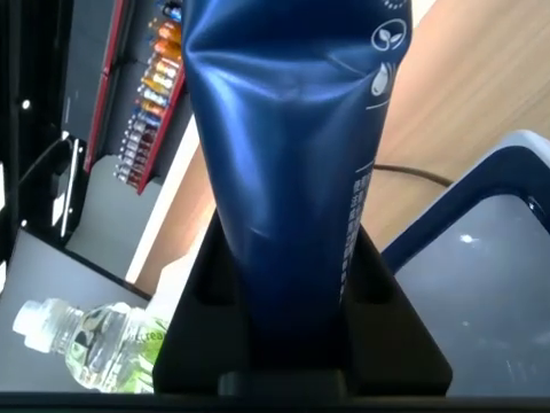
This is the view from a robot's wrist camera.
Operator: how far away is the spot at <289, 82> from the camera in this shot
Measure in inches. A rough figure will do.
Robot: Estimated at 2 inches.
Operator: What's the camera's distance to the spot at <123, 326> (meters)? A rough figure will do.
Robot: It's roughly 0.29 meters from the lens.
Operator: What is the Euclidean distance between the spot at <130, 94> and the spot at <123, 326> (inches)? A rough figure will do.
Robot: Around 77 inches, point to point.
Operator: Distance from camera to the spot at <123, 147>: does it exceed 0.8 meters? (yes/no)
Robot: yes
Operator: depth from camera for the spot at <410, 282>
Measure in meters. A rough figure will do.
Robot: About 0.16 meters from the camera.
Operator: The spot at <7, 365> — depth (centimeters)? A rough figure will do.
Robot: I'd estimate 74 centimeters.
